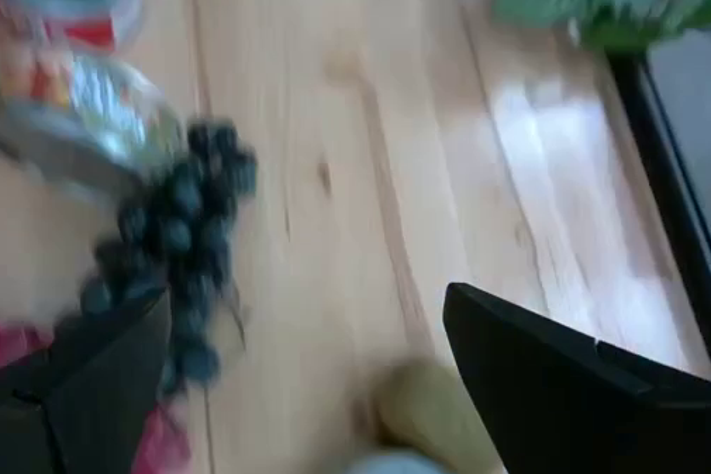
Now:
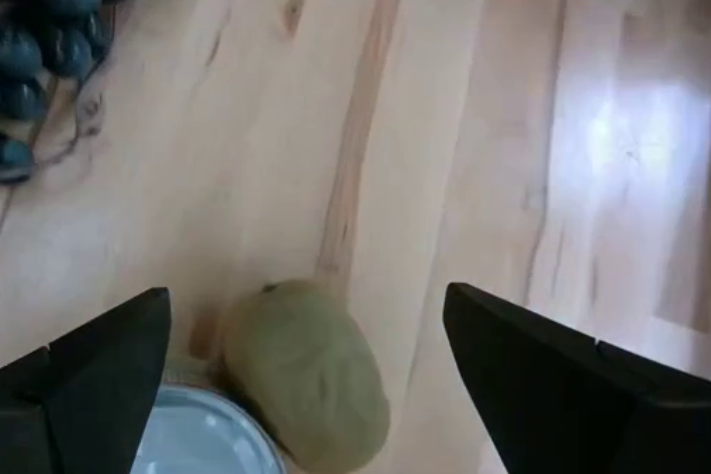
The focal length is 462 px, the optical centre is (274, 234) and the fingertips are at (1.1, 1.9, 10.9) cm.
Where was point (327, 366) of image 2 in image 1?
[464, 414]
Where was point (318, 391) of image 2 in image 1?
[461, 430]
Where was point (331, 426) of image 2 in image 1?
[477, 448]
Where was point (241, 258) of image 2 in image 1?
[360, 353]
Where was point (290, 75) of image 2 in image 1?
[341, 218]
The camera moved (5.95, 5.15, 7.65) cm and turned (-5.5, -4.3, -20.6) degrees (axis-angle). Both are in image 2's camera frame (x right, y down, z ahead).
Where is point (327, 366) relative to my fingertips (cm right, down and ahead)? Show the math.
Match in image 1: (464, 414)
Lens distortion: small
With the camera's turn undone = (464, 414) rotated by (5.5, 4.3, 20.6) degrees = (429, 430)
Parallax in x = 429 − 327 = 102 px
Pixels from centre = 429 − 274 = 155 px
Depth = (focal length × move right − pixels from centre × move ahead) ÷ parallax = (462 × 5.95 − 155 × 7.65) ÷ 102 = (2748.9 − 1185.75) ÷ 102 = 1563.15 ÷ 102 = 15.3 cm
Right of the camera = (x − centre x) × depth ÷ focal length = (327 − 274) × 15.3 ÷ 462 = 1.8 cm
Down from the camera = (y − centre y) × depth ÷ focal length = (366 − 234) × 15.3 ÷ 462 = 4.4 cm
From the fingertips = (right, down, depth) − fingertips = (1.8, 4.4, 15.3) − (1.1, 1.9, 10.9) = (0.7, 2.5, 4.4) cm
Between the fingers? no
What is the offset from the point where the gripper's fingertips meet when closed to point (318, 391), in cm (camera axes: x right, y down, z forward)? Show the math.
Match in image 1: (461, 430)
Lens distortion: small
With the camera's turn undone = (461, 430) rotated by (5.5, 4.3, 20.6) degrees = (420, 443)
Parallax in x = 420 − 318 = 102 px
Pixels from centre = 420 − 274 = 146 px
Depth = (focal length × move right − pixels from centre × move ahead) ÷ parallax = (462 × 5.95 − 146 × 7.65) ÷ 102 = (2748.9 − 1116.9) ÷ 102 = 1632 ÷ 102 = 16.0 cm
Right of the camera = (x − centre x) × depth ÷ focal length = (318 − 274) × 16.0 ÷ 462 = 1.5 cm
Down from the camera = (y − centre y) × depth ÷ focal length = (391 − 234) × 16.0 ÷ 462 = 5.4 cm
From the fingertips = (right, down, depth) − fingertips = (1.5, 5.4, 16.0) − (1.1, 1.9, 10.9) = (0.4, 3.5, 5.1) cm
Between the fingers? no
